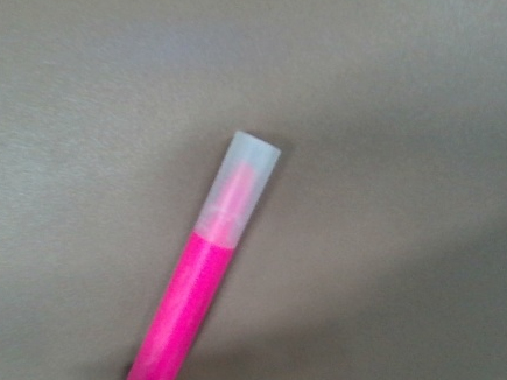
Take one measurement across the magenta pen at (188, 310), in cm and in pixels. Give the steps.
True size ~ 1.5 cm
Edges: (162, 298), (203, 317)
Size in pixels = sqrt((203 - 162)**2 + (317 - 298)**2) = 45 px
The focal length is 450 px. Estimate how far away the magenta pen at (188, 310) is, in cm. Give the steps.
Distance = focal length * true size / size in pixels = 450 * 1.5 / 45 = 15.0 cm
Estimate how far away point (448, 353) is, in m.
0.17
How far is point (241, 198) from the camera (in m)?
0.15
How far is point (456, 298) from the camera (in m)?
0.16
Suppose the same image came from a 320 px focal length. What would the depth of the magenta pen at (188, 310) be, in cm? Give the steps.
Distance = focal length * true size / size in pixels = 320 * 1.5 / 45 = 10.7 cm
